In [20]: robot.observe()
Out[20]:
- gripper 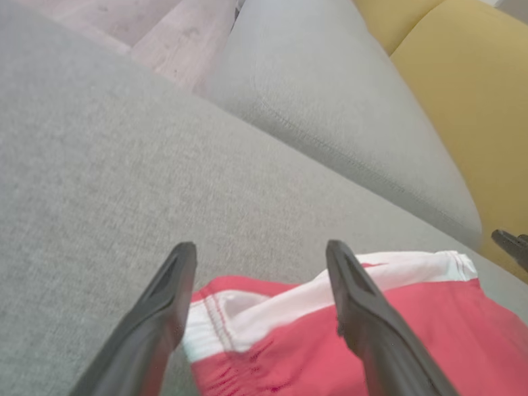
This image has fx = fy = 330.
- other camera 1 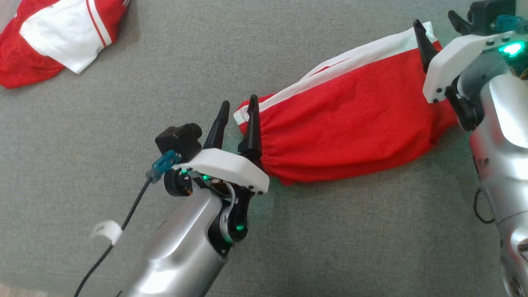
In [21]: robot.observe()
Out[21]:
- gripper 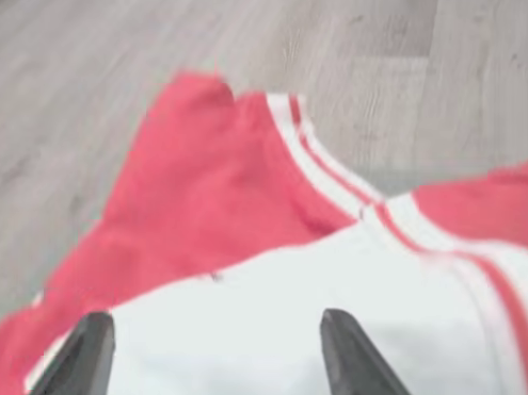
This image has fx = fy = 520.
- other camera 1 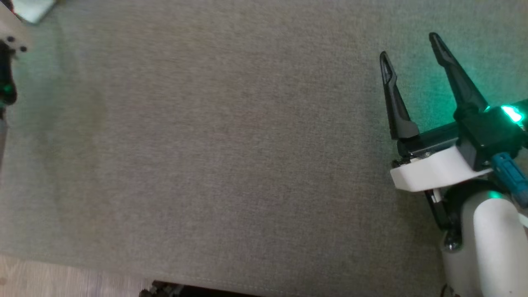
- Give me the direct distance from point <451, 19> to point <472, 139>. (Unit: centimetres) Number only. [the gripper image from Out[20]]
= 60.1
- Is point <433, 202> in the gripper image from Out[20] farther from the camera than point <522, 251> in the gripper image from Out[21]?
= yes
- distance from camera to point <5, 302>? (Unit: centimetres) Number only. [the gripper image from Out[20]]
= 11.5
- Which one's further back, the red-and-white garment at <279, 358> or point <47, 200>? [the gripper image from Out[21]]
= point <47, 200>
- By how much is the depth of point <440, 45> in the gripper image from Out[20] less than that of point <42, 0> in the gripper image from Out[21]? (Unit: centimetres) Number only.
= 30.9
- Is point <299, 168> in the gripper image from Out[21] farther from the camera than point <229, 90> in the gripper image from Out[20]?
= no
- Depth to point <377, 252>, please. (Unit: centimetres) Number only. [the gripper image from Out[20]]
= 26.7
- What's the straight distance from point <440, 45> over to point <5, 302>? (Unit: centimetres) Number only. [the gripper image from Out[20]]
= 137.7
